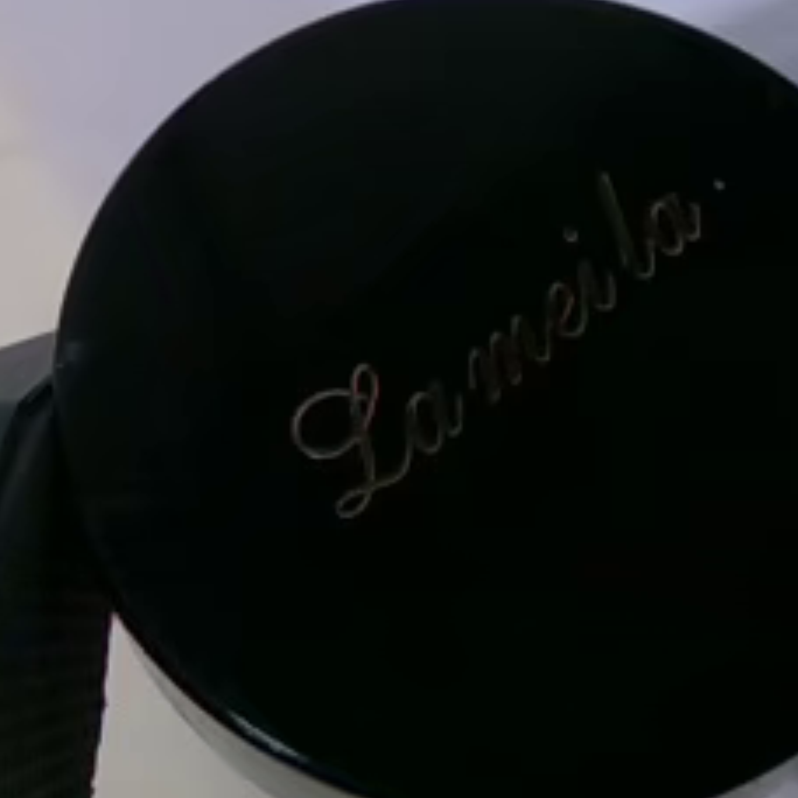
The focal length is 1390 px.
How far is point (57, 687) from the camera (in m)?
0.07
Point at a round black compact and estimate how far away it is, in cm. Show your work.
Location: (519, 372)
Edges: (245, 65), (782, 761)
Size in the image = sqrt((782 - 245)^2 + (761 - 65)^2) = 879 px
Physical size ≈ 4.8 cm
Depth = focal length * physical size / size in the image = 1390 * 4.8 / 879 = 7.6 cm
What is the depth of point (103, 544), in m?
0.07
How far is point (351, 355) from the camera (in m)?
0.08
